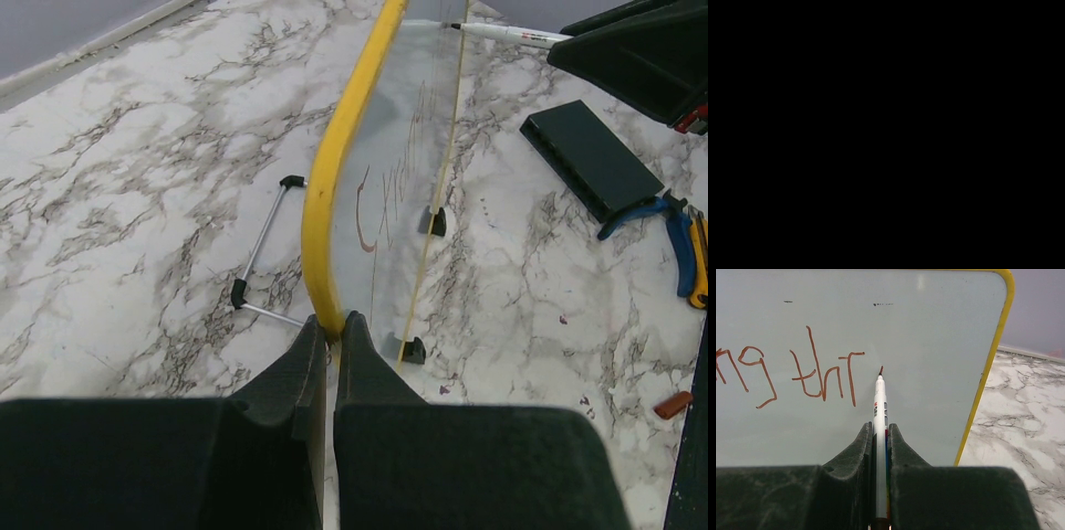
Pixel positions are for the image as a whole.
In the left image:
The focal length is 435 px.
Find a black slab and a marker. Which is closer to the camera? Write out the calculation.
Black slab: pixel (590, 158), depth ≈ 51.9 cm
Marker: pixel (509, 33), depth ≈ 26.9 cm
Depths: 26.9 < 51.9
Closer to the camera: marker
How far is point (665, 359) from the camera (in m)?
0.432
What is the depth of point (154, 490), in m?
0.030
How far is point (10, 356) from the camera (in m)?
0.316
